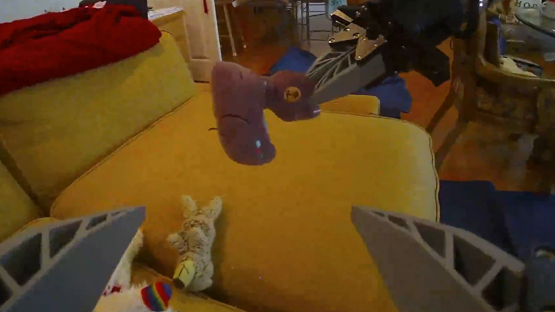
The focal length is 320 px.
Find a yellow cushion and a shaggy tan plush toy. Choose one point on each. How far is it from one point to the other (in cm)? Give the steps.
Yellow cushion: pixel (291, 261), depth: about 43.6 cm
Shaggy tan plush toy: pixel (193, 240), depth: about 43.2 cm
Offset across the image: about 14.1 cm
Depth offset = 43.6 - 43.2 = 0.4 cm
Distance = sqrt(offset across the image^2 + depth offset^2) = sqrt(14.1^2 + 0.4^2) = 14.1 cm
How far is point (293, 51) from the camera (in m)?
3.401
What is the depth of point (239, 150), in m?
0.240
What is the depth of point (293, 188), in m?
0.560
